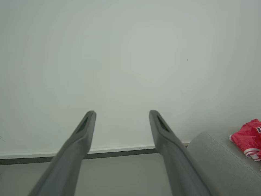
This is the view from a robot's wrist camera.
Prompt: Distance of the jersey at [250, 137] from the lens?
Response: 47.1 cm.

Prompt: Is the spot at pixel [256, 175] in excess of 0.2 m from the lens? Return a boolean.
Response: True

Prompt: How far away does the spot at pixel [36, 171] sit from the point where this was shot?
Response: Around 60.0 cm.

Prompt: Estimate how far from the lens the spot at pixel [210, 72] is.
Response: Roughly 76.4 cm.

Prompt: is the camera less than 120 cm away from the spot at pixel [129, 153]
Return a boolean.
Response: True

